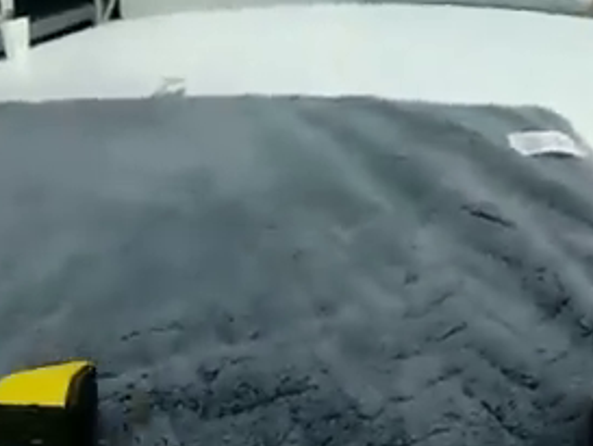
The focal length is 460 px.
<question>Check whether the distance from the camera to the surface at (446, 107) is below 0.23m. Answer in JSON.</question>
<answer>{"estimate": false}</answer>
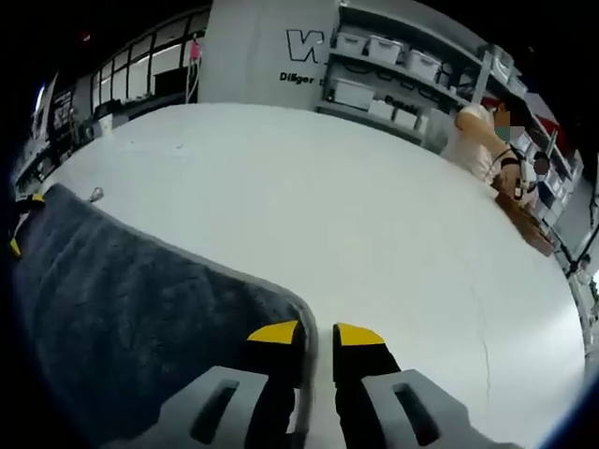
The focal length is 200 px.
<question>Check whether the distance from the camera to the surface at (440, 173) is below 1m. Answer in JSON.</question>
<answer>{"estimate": true}</answer>
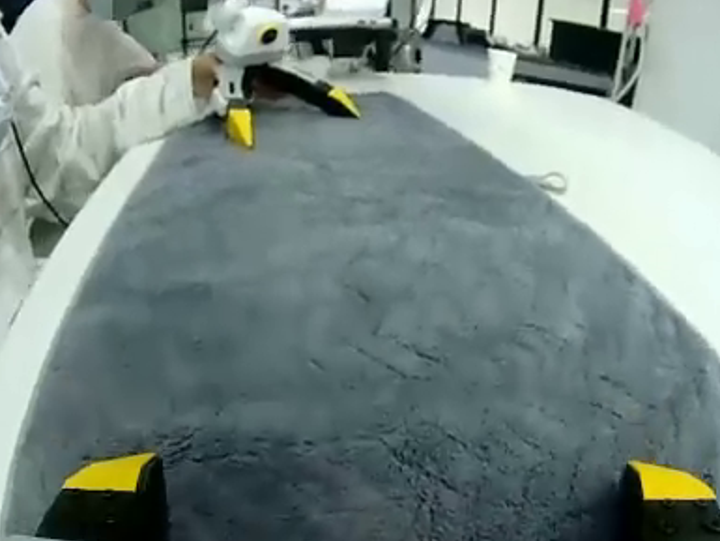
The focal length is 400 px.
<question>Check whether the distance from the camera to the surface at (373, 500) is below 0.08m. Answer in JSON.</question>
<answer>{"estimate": false}</answer>
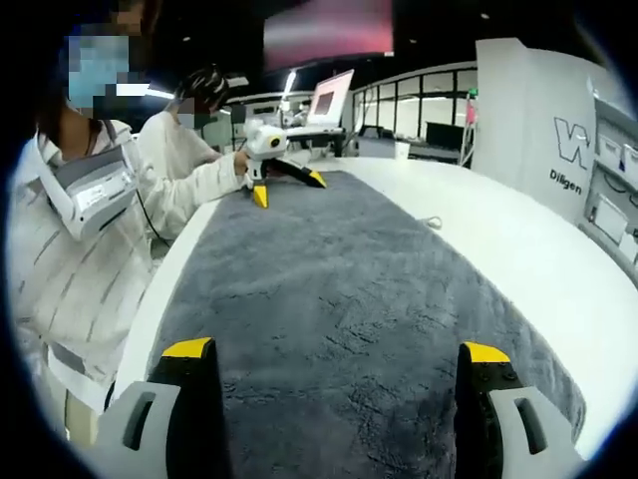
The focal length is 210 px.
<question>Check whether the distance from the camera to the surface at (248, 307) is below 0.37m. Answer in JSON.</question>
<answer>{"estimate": true}</answer>
